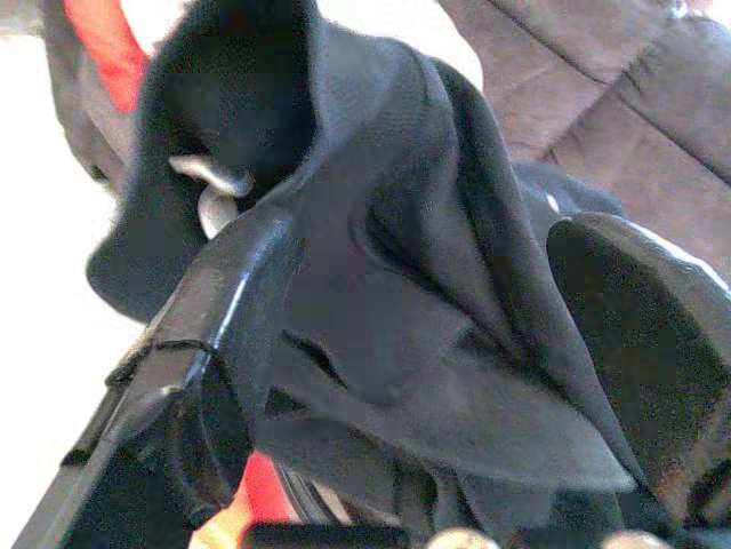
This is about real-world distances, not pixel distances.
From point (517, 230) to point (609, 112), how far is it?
3.180ft

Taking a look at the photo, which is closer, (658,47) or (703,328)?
(703,328)

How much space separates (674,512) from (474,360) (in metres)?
0.07

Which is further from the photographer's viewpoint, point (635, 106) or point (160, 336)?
point (635, 106)

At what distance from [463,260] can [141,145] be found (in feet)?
0.27

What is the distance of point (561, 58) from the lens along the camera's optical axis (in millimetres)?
931

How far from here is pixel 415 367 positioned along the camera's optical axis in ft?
0.41

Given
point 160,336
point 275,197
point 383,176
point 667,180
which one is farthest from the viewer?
point 667,180

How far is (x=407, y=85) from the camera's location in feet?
0.35

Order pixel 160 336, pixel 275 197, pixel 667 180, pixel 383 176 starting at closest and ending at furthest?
pixel 160 336, pixel 275 197, pixel 383 176, pixel 667 180

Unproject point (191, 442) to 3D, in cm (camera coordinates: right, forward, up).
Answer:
(-2.4, 6.4, -2.4)

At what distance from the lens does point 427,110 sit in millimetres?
112

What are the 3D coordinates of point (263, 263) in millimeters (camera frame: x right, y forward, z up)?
(-16, 73, 1)

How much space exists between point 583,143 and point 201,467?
1028 millimetres

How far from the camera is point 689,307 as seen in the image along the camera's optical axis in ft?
0.23

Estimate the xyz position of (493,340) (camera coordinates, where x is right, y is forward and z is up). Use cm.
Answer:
(3.6, 13.2, -2.0)

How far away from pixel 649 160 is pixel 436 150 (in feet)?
3.11

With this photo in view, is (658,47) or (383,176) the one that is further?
(658,47)

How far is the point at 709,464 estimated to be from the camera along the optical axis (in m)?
0.06

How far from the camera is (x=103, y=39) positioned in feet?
2.40

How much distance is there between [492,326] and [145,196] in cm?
9.2

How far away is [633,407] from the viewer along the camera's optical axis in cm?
7.1

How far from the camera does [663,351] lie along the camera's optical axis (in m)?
0.07
